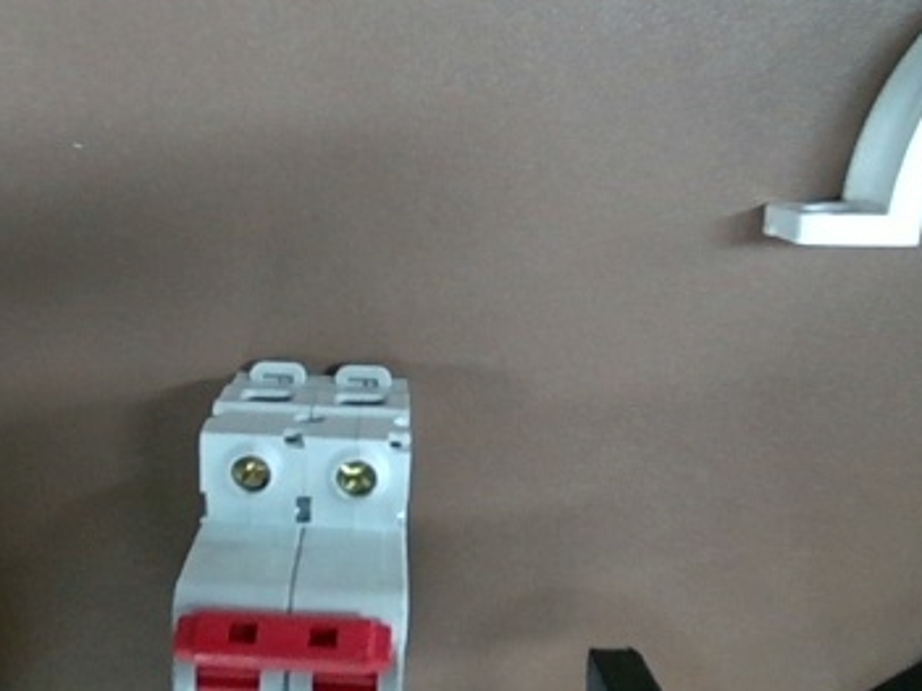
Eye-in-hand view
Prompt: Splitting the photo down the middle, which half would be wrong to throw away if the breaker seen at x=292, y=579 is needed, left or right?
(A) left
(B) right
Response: (A)

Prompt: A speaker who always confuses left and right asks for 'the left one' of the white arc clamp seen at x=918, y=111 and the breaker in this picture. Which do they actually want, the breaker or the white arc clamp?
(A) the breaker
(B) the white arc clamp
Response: (B)

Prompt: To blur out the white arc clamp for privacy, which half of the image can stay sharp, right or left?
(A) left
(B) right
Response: (A)

